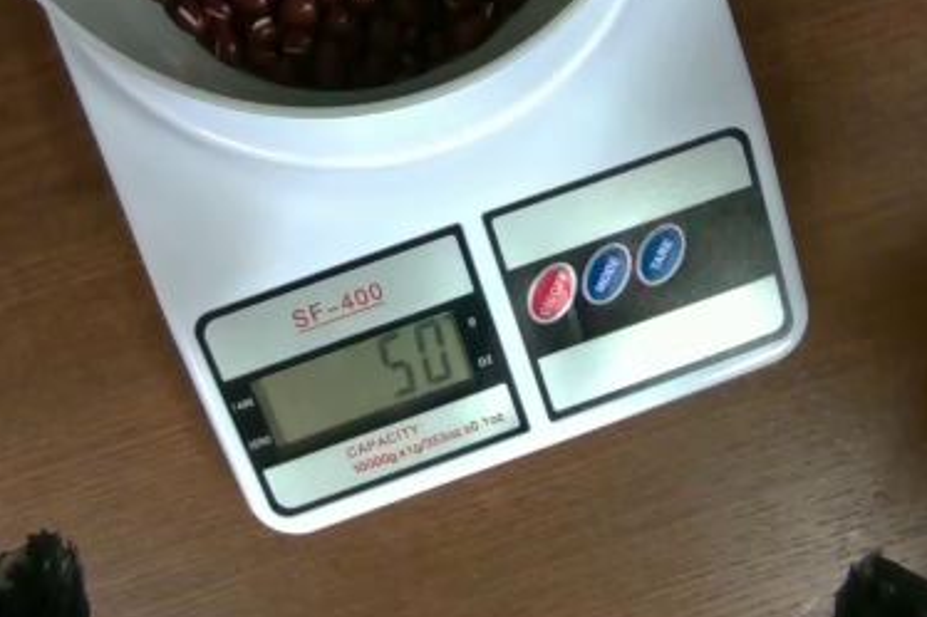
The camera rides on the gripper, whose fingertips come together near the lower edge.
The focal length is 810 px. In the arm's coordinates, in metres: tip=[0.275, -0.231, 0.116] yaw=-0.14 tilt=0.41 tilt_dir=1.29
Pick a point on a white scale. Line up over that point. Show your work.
White scale: at (437, 310)
Spot straight below the gripper: (444, 424)
Error right in the image ≈ -0.002 m
Error up in the image ≈ 0.029 m
Image right, in the arm's axes = (cos(yaw), sin(yaw)) = (cos(-0.14), sin(-0.14)) = (0.990, -0.140)
Image up, in the arm's axes = (-sin(yaw), cos(yaw)) = (0.140, 0.990)
Move = error right · image right + error up · image up = -0.002 · (0.990, -0.140) + 0.029 · (0.140, 0.990) = (0.002, 0.029) m
Goal = tip + move = (0.275, -0.231) + (0.002, 0.029) = (0.277, -0.202) m
Distance to move = √(0.002² + 0.029²) = 0.029 m
Already lined up (within 0.02 m)? 0.029 ≥ 0.02, so no
